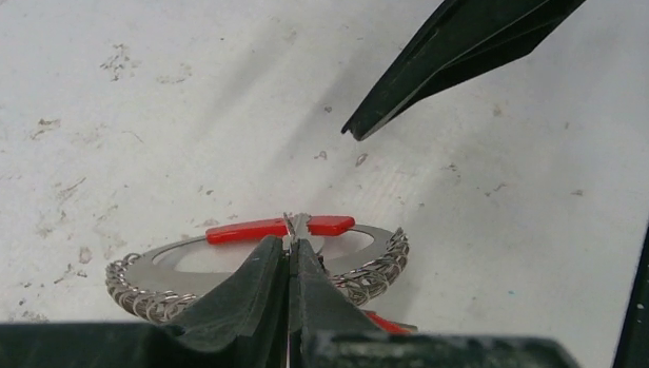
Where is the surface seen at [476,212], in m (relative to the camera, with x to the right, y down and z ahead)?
(0.085, 0.016, 0.259)

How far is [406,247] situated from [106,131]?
0.211m

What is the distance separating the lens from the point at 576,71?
0.318 meters

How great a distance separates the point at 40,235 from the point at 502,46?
25.3cm

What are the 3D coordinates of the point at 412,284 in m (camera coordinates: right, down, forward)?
(0.045, 0.052, 0.236)

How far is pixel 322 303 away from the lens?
8.9 centimetres

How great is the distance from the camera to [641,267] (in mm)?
242

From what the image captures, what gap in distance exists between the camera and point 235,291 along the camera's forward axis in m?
0.094

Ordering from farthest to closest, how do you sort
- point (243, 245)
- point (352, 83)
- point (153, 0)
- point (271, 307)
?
1. point (153, 0)
2. point (352, 83)
3. point (243, 245)
4. point (271, 307)

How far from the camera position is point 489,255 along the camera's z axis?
24.5 cm

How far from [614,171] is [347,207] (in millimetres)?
160

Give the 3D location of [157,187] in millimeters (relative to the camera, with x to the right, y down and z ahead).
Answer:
(-100, 2, 268)

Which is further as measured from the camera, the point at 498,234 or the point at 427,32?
the point at 498,234

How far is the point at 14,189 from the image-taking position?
267 mm

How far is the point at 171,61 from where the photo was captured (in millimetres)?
325

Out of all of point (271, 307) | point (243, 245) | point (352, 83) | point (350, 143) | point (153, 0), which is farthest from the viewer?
point (153, 0)

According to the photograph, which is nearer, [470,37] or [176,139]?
[470,37]

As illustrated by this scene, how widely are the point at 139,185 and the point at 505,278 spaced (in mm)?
212

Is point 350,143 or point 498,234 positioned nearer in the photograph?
point 498,234

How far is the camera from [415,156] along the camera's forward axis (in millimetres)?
280

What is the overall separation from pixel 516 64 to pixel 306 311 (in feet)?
0.964

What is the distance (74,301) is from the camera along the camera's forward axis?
230mm

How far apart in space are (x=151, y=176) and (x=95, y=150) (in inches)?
1.78
